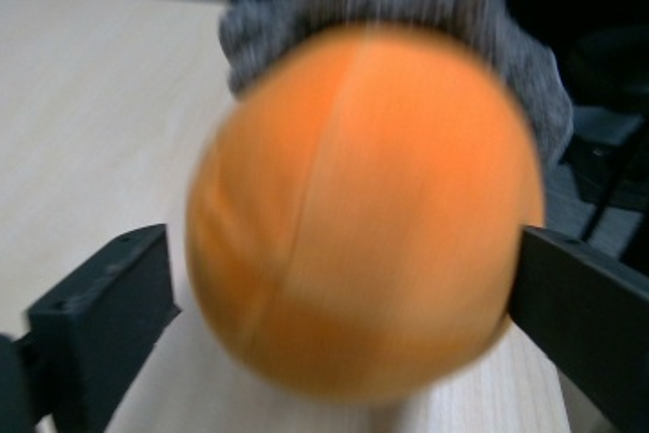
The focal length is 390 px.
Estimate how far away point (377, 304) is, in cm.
7.5
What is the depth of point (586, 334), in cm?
7.2
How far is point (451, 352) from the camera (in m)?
0.08
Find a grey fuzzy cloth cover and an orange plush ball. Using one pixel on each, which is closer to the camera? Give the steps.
Grey fuzzy cloth cover: at (265, 26), depth ≈ 14.4 cm
Orange plush ball: at (366, 193), depth ≈ 7.6 cm
Comparison: 7.6 < 14.4
Answer: orange plush ball
